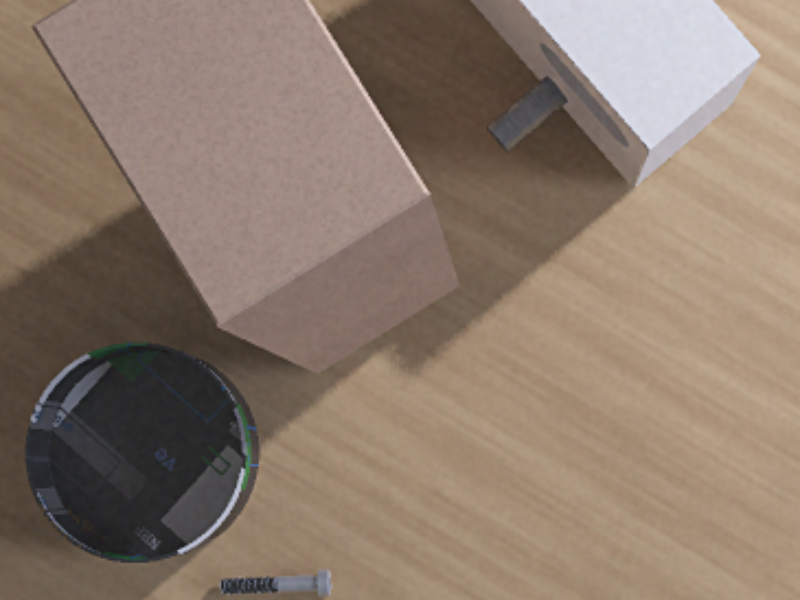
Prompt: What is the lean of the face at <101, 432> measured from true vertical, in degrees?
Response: 90°

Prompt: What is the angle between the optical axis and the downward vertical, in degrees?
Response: 6°

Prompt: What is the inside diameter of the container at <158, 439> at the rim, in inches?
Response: 2 inches

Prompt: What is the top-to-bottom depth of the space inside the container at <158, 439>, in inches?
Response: 1 inch

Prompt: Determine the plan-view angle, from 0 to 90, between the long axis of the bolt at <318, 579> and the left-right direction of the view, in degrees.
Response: 2°

